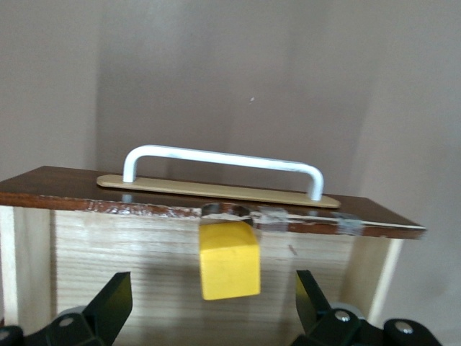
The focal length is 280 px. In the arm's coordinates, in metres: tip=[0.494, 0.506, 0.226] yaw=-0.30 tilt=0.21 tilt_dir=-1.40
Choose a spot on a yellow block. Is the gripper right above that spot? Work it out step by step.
Yellow block: at (229, 246)
Going straight down, the gripper lands at: (206, 170)
Gap right in the image: about 0.014 m
Gap up in the image: about -0.015 m
Image right, in the arm's axes = (cos(yaw), sin(yaw)) = (cos(-0.30), sin(-0.30)) = (0.955, -0.296)
Image up, in the arm's axes = (-sin(yaw), cos(yaw)) = (0.296, 0.955)
Move = gap right * image right + gap up * image up = 0.014 * (0.955, -0.296) + (-0.015) * (0.296, 0.955) = (0.009, -0.018) m
Goal = tip + move = (0.494, 0.506) + (0.009, -0.018) = (0.503, 0.488) m
Length of the move = sqrt(0.009^2 + (-0.018)^2) = 0.02012 m
Lined up (within 0.02 m)? 0.02012 >= 0.02, so no
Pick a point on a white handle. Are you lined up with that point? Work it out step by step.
White handle: at (146, 151)
Going straight down, the gripper lands at: (206, 170)
Gap right in the image: about -0.046 m
Gap up in the image: about 0.060 m
Image right, in the arm's axes = (cos(yaw), sin(yaw)) = (cos(-0.30), sin(-0.30)) = (0.955, -0.296)
Image up, in the arm's axes = (-sin(yaw), cos(yaw)) = (0.296, 0.955)
Move = gap right * image right + gap up * image up = -0.046 * (0.955, -0.296) + 0.060 * (0.296, 0.955) = (-0.026, 0.071) m
Goal = tip + move = (0.494, 0.506) + (-0.026, 0.071) = (0.468, 0.577) m
Length of the move = sqrt((-0.026)^2 + 0.071^2) = 0.076 m
Lined up (within 0.02 m)? 0.076 >= 0.02, so no
